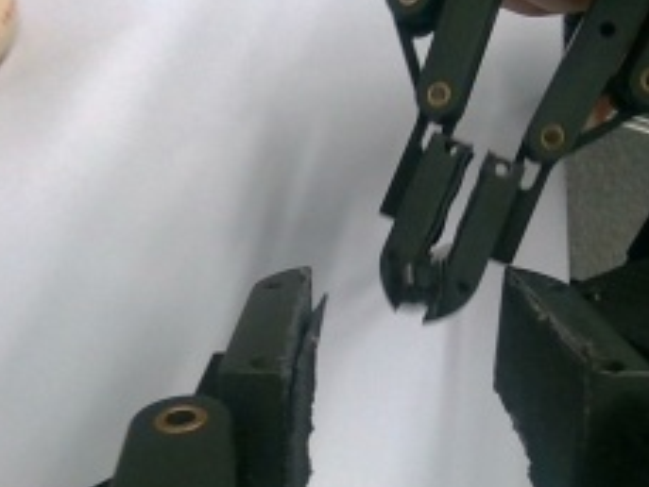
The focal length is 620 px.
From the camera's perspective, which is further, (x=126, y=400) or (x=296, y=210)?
(x=296, y=210)

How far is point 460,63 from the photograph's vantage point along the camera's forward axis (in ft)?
0.424

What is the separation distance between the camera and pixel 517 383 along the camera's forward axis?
0.094 metres

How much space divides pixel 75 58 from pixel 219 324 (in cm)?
14.9

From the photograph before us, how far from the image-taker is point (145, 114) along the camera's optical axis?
0.274 m

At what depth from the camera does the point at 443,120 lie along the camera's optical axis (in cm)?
13.1

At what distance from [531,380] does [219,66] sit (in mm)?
247

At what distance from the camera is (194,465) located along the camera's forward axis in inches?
2.40

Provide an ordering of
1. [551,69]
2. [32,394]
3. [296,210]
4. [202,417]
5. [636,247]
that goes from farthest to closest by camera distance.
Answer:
[636,247] > [551,69] > [296,210] > [32,394] > [202,417]

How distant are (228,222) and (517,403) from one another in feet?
0.564

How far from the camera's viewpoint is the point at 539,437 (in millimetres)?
84

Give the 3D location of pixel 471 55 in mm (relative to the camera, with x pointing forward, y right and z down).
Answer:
(129, 31, -39)

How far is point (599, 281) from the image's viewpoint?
0.384 metres

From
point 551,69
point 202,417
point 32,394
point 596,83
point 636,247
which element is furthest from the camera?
point 636,247

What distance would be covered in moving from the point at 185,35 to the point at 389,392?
20.0 cm

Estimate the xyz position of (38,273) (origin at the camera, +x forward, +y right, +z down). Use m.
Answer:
(0.223, -0.102, 0.011)

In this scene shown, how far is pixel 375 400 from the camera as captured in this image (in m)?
0.214

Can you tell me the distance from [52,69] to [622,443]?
279 mm

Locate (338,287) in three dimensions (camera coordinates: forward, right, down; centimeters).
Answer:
(23.9, 0.6, 1.7)

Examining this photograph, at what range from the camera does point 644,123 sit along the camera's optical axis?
1258 millimetres

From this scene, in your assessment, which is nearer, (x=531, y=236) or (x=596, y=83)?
(x=596, y=83)

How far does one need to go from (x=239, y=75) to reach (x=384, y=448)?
0.185 meters

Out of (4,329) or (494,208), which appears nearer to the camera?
(494,208)
